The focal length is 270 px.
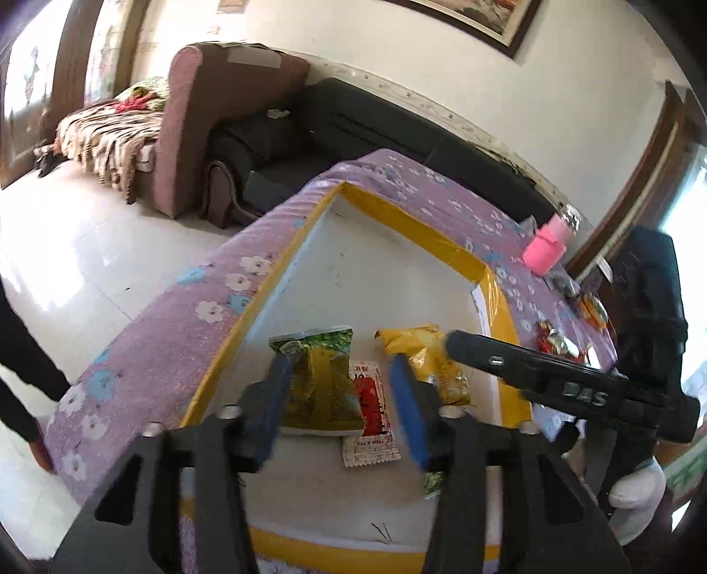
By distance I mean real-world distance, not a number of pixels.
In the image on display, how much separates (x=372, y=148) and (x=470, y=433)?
1.564 metres

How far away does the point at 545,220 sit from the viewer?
52.48 inches

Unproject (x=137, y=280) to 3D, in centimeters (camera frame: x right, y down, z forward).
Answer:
(-85.9, -4.0, 92.0)

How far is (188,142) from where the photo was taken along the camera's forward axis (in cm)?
92.5

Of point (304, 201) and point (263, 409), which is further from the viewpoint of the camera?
point (304, 201)

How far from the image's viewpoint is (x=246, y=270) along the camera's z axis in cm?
20.1

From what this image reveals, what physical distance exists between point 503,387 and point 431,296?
0.120m

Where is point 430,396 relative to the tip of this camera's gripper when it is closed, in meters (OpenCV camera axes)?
(0.030, 0.001, -0.047)

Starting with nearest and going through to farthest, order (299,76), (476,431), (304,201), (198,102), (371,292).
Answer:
(476,431) < (371,292) < (304,201) < (198,102) < (299,76)

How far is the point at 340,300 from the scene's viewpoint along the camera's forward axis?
8.46 inches

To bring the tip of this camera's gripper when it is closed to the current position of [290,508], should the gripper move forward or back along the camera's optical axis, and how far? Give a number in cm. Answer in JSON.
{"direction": "back", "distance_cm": 2.8}

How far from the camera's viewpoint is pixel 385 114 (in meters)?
1.292

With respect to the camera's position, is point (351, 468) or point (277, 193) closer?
point (351, 468)

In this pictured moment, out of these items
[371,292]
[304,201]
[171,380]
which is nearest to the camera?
[171,380]

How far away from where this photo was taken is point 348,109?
1307 millimetres

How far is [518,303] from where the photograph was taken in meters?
0.365

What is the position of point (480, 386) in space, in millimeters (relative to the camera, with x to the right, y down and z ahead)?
(130, 89, 217)

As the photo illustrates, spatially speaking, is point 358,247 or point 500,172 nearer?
point 358,247

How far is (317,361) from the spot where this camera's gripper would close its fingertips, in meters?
0.013

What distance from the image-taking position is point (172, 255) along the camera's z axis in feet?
3.502

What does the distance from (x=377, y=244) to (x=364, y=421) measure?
7.62 inches

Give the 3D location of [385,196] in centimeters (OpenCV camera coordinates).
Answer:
(6.5, -13.6, 37.4)

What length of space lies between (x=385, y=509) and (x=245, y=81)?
4.733 ft

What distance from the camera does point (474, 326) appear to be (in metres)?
0.275

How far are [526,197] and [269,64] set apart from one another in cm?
163.1

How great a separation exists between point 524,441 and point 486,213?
2.300 feet

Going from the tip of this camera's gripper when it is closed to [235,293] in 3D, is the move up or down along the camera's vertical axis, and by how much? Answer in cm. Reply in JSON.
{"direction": "up", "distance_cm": 3.2}
